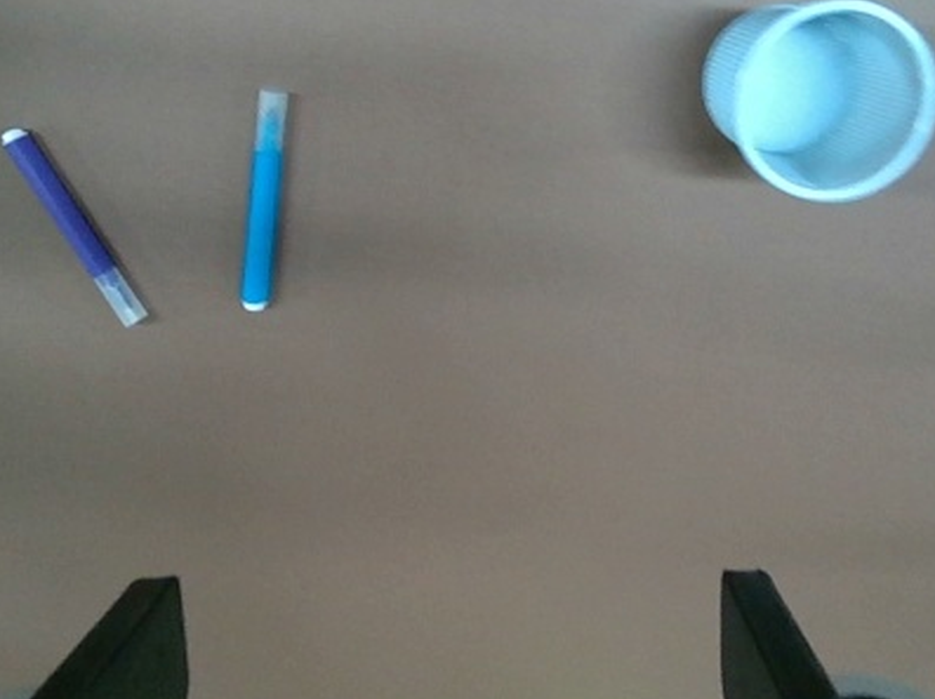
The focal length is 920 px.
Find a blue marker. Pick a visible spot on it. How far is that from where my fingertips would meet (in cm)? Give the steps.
Where the fingertips would meet: pixel (454, 589), depth ~ 16.4 cm
Blue marker: pixel (262, 201), depth ~ 52.4 cm
Forward = object depth - fingertip depth = 52.4 - 16.4 = 36.0 cm
Right of the fingertips ~ -13.4 cm
Down from the fingertips ~ -9.2 cm
Total distance = sqrt(forward**2 + right**2 + down**2) = sqrt(36.0**2 + (-13.4)**2 + (-9.2)**2) = 39.5 cm
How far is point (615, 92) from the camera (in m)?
0.503
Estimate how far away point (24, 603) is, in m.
0.633
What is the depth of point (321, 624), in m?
0.622
